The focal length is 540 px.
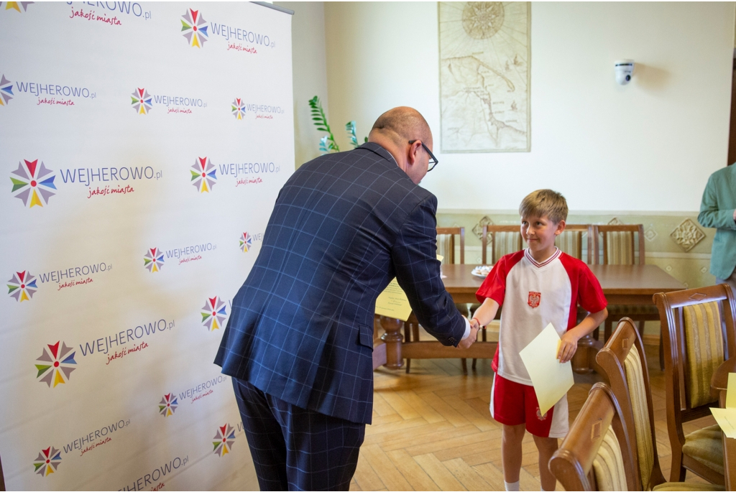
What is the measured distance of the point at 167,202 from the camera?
2.01 metres

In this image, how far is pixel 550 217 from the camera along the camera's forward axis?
204 centimetres

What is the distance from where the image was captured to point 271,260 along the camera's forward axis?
1.48 meters

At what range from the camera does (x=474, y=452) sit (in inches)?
110

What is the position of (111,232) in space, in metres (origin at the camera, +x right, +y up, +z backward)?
(-0.85, 0.05, -1.81)

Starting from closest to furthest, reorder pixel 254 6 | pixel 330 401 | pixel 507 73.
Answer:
1. pixel 330 401
2. pixel 254 6
3. pixel 507 73

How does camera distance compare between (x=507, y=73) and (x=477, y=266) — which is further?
(x=507, y=73)

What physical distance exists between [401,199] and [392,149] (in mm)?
224

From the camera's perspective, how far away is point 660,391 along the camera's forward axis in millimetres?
3469

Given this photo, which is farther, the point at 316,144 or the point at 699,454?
the point at 316,144

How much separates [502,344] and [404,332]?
2.31 m

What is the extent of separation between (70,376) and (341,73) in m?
4.15

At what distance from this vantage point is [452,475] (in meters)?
2.58

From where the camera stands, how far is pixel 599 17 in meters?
4.42

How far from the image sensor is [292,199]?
150 cm

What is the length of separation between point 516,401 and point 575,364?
164cm

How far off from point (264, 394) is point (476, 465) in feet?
5.18

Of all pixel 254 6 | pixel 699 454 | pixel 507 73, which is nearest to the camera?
pixel 699 454

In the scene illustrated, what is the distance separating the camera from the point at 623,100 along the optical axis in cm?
445

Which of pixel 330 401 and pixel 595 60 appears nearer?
pixel 330 401

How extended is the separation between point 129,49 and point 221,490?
1.78m

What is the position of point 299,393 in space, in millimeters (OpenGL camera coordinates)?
(-176, -379, -1400)

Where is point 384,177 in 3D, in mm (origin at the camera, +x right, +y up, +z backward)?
(46, 185, -1475)
